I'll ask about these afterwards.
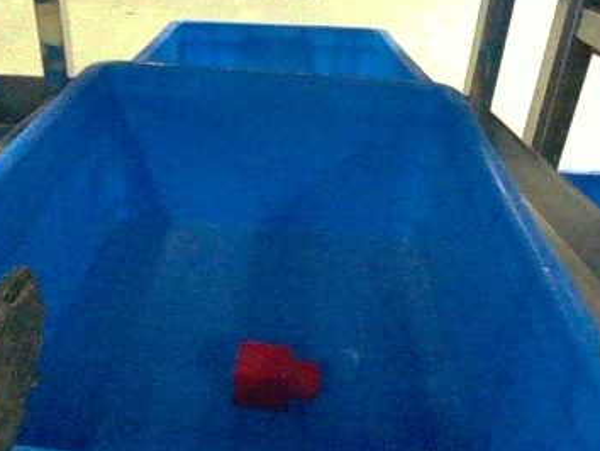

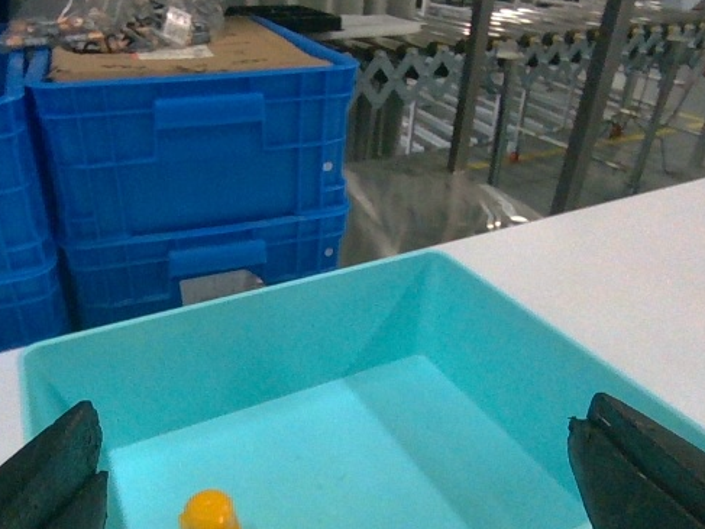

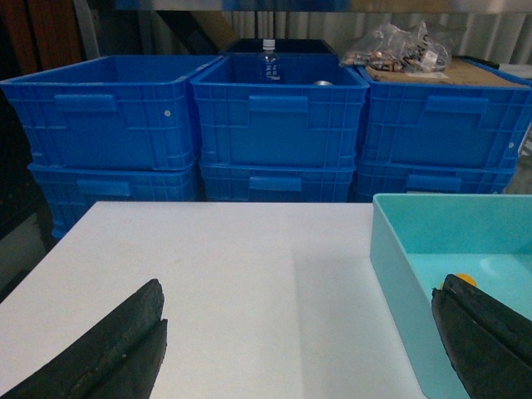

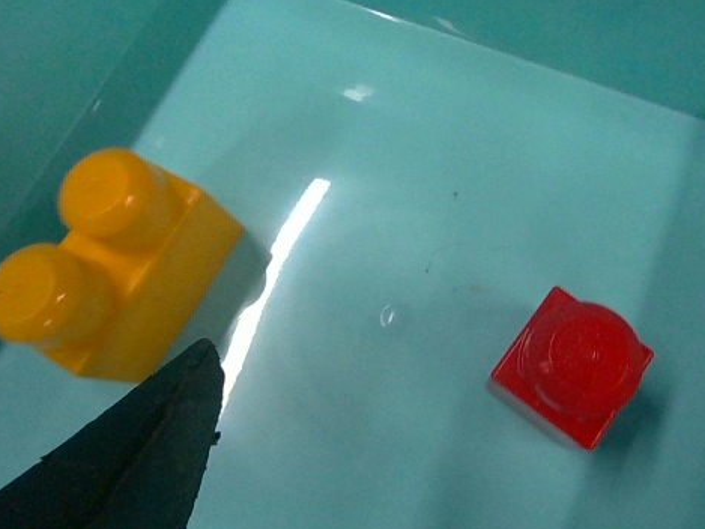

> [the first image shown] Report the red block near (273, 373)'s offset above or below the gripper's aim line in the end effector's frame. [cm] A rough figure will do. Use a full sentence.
Looking through the wrist camera, the vertical separation between the gripper's forward line and the red block near (273, 373) is 29 cm down.
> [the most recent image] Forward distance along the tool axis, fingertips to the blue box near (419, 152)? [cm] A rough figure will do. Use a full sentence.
The gripper's remaining advance to be level with the blue box near (419, 152) is 13 cm.
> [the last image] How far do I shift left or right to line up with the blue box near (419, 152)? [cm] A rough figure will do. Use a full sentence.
Compared with the fingertips, the blue box near (419, 152) sits off to the side by 1 cm left.
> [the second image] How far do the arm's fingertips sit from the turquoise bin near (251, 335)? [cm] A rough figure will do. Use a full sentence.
The distance from the fingertips to the turquoise bin near (251, 335) is 32 cm.
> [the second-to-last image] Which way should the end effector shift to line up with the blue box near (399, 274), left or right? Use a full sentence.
The blue box near (399, 274) is positioned to the gripper's right.
